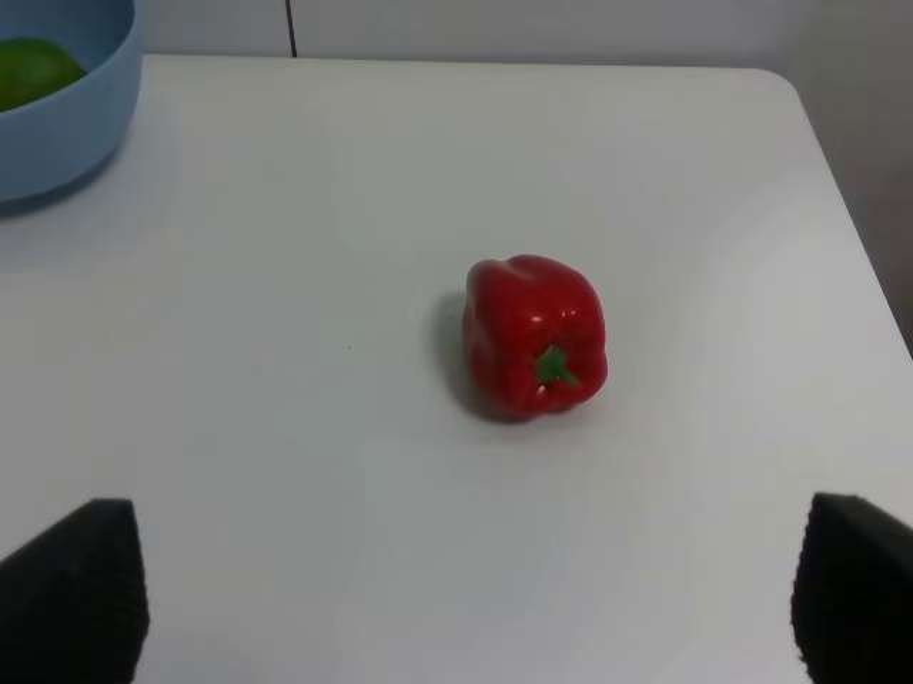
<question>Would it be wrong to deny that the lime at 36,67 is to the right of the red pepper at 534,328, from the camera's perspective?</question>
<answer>no</answer>
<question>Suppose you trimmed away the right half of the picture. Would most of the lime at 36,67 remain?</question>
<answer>yes</answer>
